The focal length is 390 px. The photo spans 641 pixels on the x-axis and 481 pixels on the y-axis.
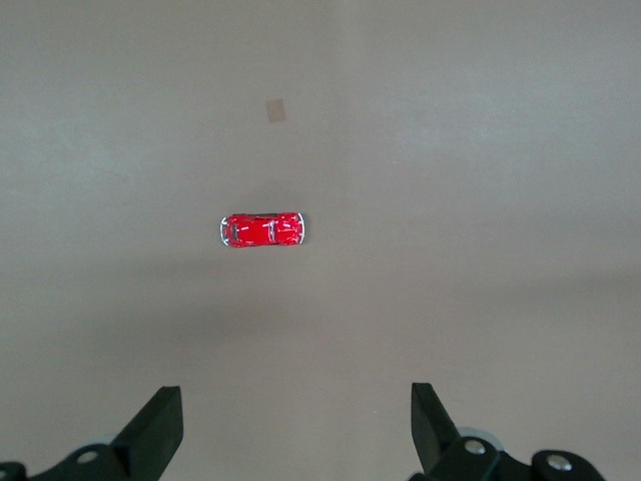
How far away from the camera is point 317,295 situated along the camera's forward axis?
1.876 feet

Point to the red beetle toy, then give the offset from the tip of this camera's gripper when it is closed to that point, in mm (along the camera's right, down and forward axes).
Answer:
[261,228], offset (-73, -84, 360)

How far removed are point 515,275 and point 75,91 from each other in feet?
2.198

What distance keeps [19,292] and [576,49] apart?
858 mm

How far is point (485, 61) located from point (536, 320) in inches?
14.89

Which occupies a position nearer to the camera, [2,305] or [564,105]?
[564,105]

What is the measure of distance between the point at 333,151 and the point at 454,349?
1.129 ft

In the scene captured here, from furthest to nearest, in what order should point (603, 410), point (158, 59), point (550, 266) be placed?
point (603, 410) → point (550, 266) → point (158, 59)

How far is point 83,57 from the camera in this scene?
51.7cm

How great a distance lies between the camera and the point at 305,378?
593 millimetres

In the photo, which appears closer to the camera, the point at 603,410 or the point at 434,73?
the point at 434,73

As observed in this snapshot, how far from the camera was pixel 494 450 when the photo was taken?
0.100 m

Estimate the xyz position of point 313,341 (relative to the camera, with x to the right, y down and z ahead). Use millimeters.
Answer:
(-14, 145, 583)

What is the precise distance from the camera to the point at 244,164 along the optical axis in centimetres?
54.1

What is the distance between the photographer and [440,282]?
1.864ft

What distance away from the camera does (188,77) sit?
521 mm

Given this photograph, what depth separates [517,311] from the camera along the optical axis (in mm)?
576

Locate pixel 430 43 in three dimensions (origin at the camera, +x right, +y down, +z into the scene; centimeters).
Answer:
(14.2, -26.9, 51.5)
